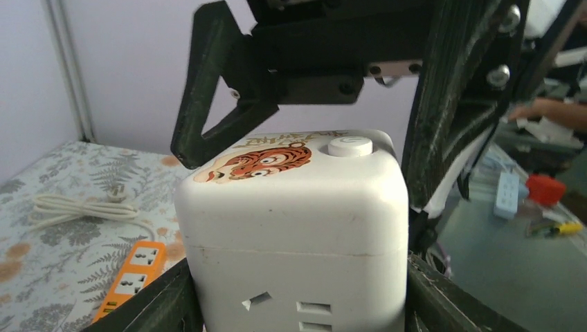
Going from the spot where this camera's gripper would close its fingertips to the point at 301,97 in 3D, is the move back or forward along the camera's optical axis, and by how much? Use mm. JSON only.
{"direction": "forward", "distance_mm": 76}

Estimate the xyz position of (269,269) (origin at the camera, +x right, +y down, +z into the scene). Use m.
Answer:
(-0.006, 0.025, 0.072)

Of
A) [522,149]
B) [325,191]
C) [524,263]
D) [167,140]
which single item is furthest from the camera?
[522,149]

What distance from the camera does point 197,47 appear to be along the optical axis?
0.429ft

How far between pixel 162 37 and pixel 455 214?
798 mm

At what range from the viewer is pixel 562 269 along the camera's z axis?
0.62 metres

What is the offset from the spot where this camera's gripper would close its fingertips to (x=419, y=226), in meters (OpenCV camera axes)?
(0.189, 0.060, 0.364)

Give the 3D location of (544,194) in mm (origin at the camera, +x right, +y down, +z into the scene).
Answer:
(664, 79, 787)

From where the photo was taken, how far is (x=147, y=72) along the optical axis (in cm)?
70.9

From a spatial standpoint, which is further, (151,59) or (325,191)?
(151,59)

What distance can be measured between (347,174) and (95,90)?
86.6cm

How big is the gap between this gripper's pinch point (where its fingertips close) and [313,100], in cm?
10.4

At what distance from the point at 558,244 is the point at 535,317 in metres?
0.27

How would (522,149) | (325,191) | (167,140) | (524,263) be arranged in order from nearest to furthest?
1. (325,191)
2. (524,263)
3. (167,140)
4. (522,149)

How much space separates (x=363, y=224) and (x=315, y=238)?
11 millimetres

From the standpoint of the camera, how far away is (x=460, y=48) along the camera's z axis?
0.272ft

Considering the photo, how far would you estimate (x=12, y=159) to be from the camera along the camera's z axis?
60.8cm

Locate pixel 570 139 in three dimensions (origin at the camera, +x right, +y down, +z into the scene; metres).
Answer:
(1.072, -0.100, 1.152)

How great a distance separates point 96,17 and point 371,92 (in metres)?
0.64

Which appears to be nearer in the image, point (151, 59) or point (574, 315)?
point (574, 315)

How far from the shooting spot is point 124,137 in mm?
809

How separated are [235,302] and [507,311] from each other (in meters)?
0.62

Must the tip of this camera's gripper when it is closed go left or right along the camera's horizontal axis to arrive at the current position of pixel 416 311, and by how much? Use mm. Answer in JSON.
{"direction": "right", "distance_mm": 31}

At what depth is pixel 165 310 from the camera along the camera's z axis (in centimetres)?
6.9

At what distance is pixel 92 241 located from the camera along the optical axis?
1.685ft

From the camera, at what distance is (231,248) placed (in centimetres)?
7.2

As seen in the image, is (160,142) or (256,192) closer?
(256,192)
